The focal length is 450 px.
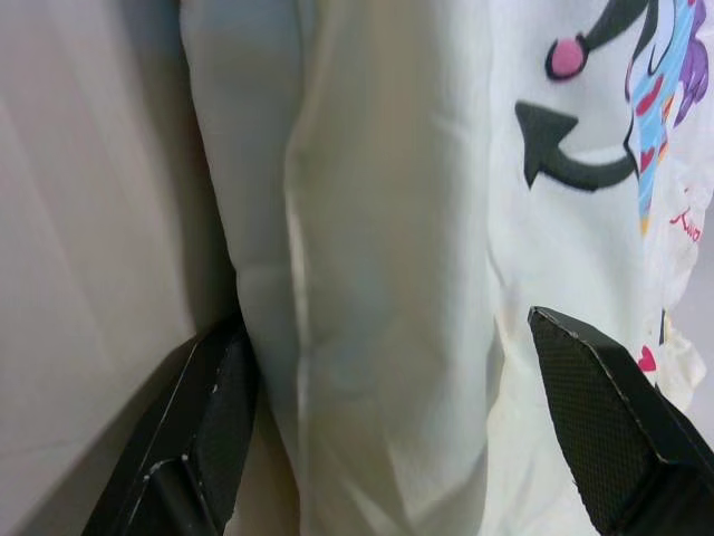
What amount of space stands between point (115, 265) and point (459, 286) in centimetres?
5.6

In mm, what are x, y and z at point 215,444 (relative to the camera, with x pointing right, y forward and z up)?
(-23, 75, -29)

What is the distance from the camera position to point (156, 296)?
3.17 inches

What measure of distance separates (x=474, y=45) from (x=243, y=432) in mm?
78

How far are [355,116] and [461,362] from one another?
4.5 centimetres

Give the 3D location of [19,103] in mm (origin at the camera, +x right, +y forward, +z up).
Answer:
(-48, 65, 23)

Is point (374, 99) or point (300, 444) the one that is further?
point (300, 444)

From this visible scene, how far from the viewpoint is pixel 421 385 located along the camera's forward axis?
8.1 cm

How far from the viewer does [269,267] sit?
84mm

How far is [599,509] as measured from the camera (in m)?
0.080

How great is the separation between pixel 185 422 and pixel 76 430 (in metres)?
0.022

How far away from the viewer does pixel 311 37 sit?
6.8cm

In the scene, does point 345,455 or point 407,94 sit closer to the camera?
point 407,94

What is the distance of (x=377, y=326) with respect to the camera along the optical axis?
82mm

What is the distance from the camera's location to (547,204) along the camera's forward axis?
12.3cm

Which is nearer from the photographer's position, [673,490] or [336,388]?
[673,490]

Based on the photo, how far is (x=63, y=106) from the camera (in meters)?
0.069

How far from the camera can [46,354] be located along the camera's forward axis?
0.074m

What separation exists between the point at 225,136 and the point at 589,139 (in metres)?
0.103

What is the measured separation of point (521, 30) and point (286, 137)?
64 millimetres

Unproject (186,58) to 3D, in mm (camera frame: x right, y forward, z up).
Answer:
(-28, 75, 34)
